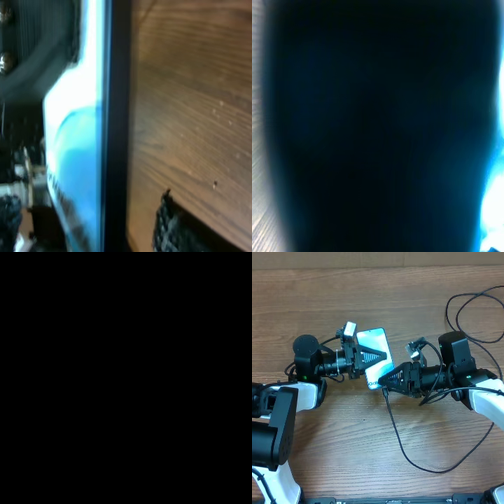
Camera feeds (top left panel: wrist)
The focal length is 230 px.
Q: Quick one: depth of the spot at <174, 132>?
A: 27.6 cm
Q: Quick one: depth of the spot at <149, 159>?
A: 32.5 cm
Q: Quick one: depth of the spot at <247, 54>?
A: 19.5 cm
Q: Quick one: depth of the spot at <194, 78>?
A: 24.5 cm
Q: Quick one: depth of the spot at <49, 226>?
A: 36.5 cm
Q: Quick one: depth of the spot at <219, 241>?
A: 6.5 cm
